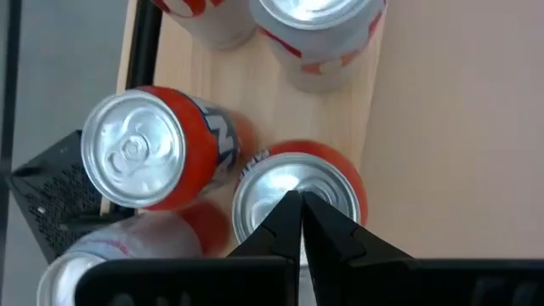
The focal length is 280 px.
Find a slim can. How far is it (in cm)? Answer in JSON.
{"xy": [167, 144], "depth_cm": 12.6}
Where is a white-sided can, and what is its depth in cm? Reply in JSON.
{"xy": [154, 235], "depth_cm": 15.2}
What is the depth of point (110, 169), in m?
0.129
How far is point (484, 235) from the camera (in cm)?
26.2
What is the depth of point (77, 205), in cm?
65.4
